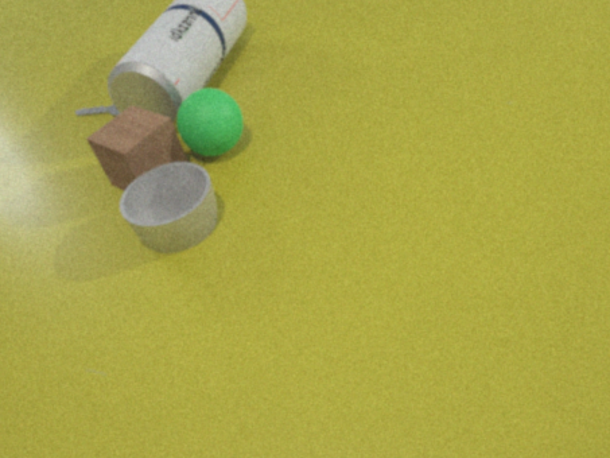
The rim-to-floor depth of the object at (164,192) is 2 cm.
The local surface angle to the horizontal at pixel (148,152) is 90°.
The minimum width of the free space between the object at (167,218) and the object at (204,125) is 2 cm.
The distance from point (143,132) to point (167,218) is 5 cm.
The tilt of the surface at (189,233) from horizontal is 82°.
